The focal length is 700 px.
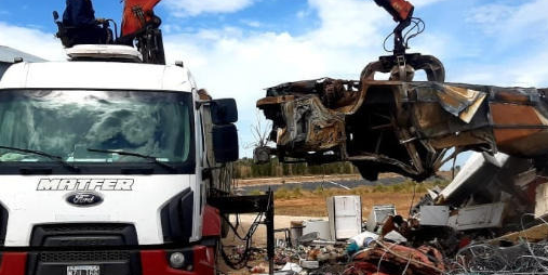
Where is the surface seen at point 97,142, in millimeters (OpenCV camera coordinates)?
(-1695, 48, 6863)

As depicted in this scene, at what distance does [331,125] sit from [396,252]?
2263 millimetres

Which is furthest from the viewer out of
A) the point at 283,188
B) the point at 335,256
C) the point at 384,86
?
the point at 283,188

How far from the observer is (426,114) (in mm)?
8858

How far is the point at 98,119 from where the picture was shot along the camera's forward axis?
6.99 meters

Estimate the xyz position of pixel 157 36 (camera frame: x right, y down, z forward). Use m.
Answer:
(-1.61, -1.40, 9.85)

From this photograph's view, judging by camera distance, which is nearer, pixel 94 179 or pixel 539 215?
pixel 94 179

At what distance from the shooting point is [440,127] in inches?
352

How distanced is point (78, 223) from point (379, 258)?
9.66 ft

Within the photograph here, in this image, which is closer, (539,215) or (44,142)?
(44,142)

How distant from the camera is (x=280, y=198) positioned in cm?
3275

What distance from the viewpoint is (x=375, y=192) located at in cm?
3517

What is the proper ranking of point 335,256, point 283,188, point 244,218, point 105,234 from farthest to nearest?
1. point 283,188
2. point 244,218
3. point 335,256
4. point 105,234

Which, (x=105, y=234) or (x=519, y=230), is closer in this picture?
(x=105, y=234)

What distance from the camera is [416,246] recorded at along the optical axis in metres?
11.2

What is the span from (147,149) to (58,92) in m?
1.12

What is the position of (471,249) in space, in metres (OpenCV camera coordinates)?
(2.27, 1.28, 7.93)

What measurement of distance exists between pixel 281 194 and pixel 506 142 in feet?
80.8

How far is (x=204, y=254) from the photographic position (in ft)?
22.2

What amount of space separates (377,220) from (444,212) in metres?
2.77

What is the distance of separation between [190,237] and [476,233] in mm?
5701

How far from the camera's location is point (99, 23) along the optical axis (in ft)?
30.6

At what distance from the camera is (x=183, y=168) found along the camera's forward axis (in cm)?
683
